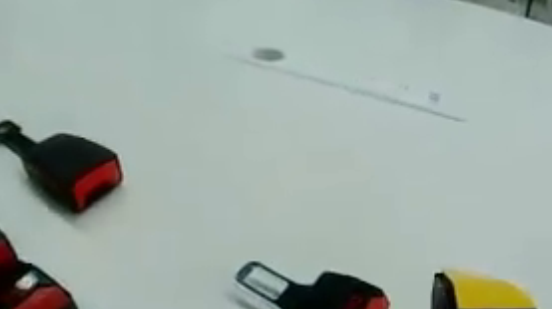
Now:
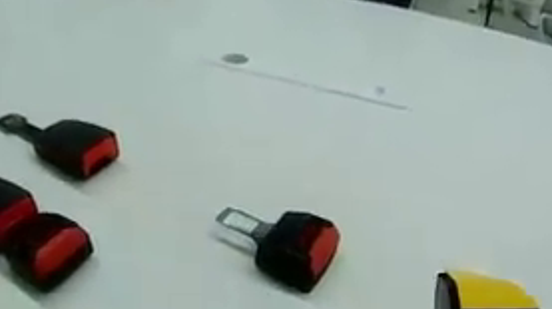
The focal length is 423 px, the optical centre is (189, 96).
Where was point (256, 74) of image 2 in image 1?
[288, 73]
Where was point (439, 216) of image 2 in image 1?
[501, 264]
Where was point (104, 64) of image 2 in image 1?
[121, 60]
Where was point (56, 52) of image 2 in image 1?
[70, 45]
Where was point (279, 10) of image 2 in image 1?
out of view
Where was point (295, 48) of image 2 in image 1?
[338, 43]
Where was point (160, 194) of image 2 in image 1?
[169, 233]
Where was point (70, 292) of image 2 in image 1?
out of view
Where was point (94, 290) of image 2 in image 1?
out of view
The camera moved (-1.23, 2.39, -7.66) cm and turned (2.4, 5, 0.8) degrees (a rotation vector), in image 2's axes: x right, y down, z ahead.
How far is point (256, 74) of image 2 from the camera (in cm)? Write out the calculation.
Same point in image 1: (288, 73)
Lens distortion: small
With the camera's turn undone = (288, 73) rotated by (-2.4, -5, -0.8) degrees = (249, 90)
Parallax in y = 90 − 74 = 16 px
Pixels from centre = 90 − 96 = -6 px
Depth = (focal length × move down − pixels from centre × move ahead) ÷ parallax = (423 × 2.39 − (-6) × (-7.66)) ÷ 16 = (1010.97 − 45.96) ÷ 16 = 965.01 ÷ 16 = 60.3 cm
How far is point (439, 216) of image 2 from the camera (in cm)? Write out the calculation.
Same point in image 1: (501, 264)
Lens distortion: too large to triangulate
Depth by eye ≈ 32.3 cm
